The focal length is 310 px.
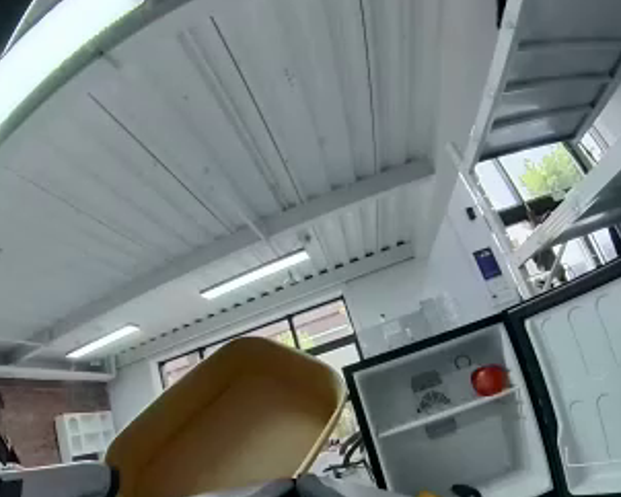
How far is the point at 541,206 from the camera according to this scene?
4280 millimetres

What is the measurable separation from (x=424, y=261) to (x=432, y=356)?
12.740 feet

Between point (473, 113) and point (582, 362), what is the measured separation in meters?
2.01

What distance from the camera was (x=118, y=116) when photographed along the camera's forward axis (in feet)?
5.21

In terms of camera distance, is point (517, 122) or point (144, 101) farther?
point (144, 101)

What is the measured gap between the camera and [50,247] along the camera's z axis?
7.037 ft

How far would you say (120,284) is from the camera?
302.3cm

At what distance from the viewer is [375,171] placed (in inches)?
112.73

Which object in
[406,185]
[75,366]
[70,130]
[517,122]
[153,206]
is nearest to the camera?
[517,122]

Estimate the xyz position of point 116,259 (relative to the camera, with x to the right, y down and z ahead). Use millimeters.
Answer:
(-1825, 42, 2661)

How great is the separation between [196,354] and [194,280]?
161.9 cm

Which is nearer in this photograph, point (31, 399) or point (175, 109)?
point (175, 109)

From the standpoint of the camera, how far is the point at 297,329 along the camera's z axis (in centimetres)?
430.4

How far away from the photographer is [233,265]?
11.227 ft

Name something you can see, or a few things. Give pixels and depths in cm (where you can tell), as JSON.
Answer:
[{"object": "red fruit", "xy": [490, 383], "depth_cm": 61.2}, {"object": "container", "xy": [225, 422]}, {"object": "mini fridge", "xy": [451, 411], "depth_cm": 60.2}]

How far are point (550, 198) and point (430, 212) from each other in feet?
8.26

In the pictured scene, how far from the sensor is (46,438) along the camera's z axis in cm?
297.8

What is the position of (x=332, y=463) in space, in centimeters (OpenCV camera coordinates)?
(26.3, 235.3, 289.8)
